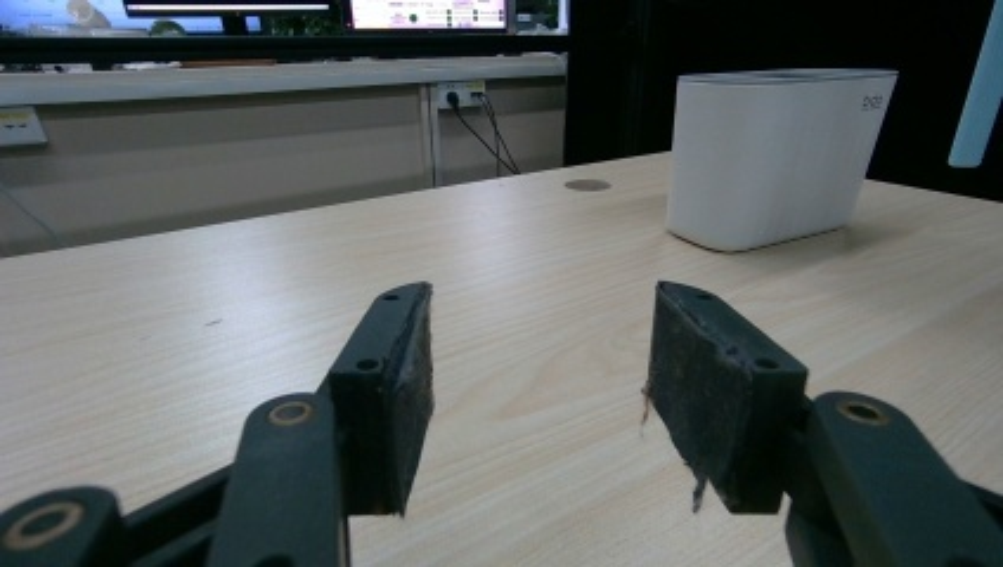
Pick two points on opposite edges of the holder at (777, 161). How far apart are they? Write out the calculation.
Physical size: about 14.4 cm
Edge pixels: (673, 160), (869, 160)
Size in pixels = 869 - 673 = 196 px
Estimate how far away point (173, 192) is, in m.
1.35
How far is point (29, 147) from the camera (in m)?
1.16
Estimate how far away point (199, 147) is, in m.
1.34
